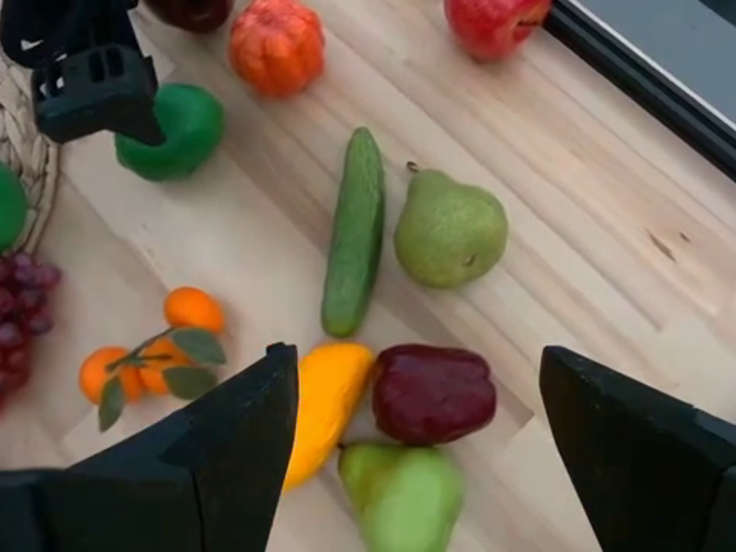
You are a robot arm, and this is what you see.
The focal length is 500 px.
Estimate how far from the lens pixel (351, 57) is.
43.8 cm

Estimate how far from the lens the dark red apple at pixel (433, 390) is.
31.6 cm

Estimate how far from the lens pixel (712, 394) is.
35.7 cm

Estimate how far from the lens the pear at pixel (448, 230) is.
32.5 cm

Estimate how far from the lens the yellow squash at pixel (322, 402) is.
33.0 cm

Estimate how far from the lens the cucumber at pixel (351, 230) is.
36.9 cm

